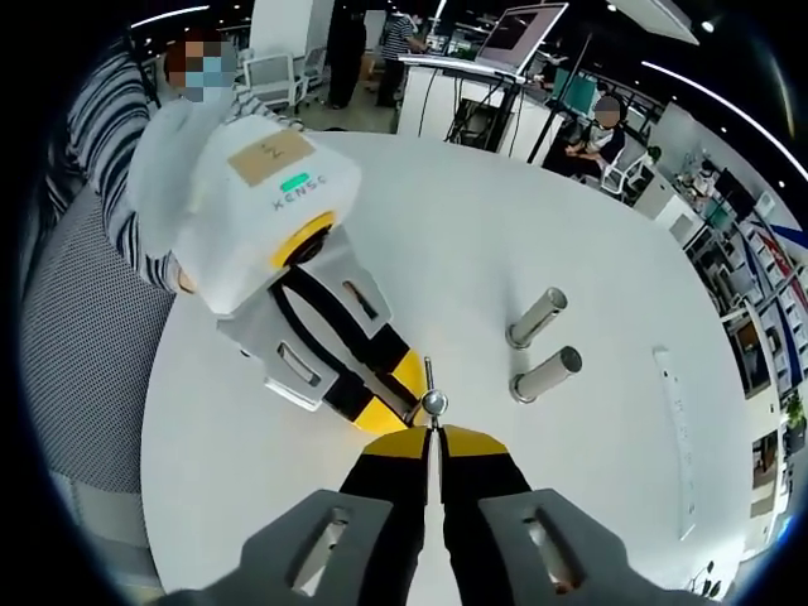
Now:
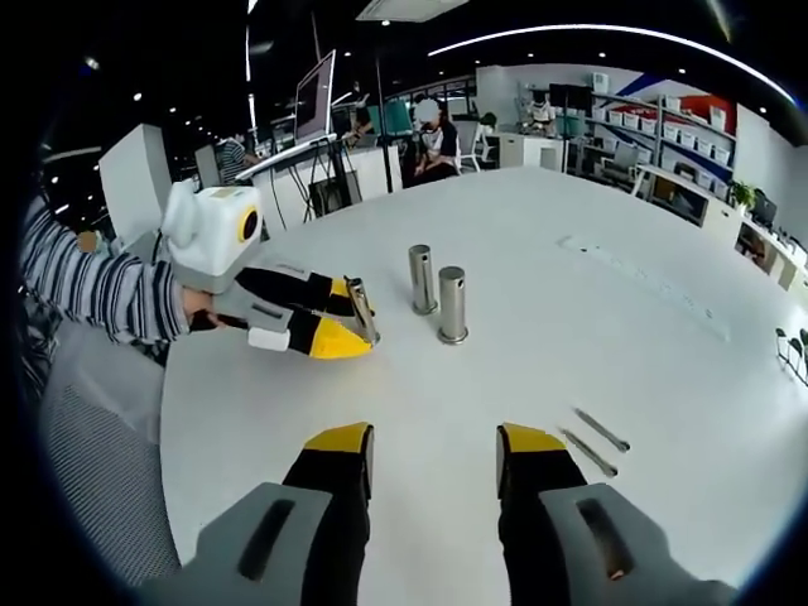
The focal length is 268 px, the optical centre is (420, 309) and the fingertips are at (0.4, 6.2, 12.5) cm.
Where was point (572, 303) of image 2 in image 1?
[623, 427]
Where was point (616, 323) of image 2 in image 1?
[634, 471]
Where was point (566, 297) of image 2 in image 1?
[623, 417]
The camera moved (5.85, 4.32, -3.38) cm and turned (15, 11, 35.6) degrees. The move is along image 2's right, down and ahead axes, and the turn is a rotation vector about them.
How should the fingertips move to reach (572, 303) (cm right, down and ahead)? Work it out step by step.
In image 1: (623, 427)
Lens distortion: too large to triangulate
Depth ≈ 25.1 cm
Right of the camera ≈ 16.1 cm
Down from the camera ≈ -0.6 cm
Offset = (right, down, depth) - fingertips = (16.1, -0.6, 25.1) - (0.4, 6.2, 12.5) = (15.7, -6.8, 12.6) cm
Would closing now pinch that exact spot? no
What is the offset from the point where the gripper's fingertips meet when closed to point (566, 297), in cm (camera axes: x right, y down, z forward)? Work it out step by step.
In image 1: (623, 417)
Lens distortion: too large to triangulate
Depth ≈ 26.0 cm
Right of the camera ≈ 15.8 cm
Down from the camera ≈ -1.3 cm
Offset = (right, down, depth) - fingertips = (15.8, -1.3, 26.0) - (0.4, 6.2, 12.5) = (15.4, -7.5, 13.5) cm
Would closing now pinch that exact spot? no
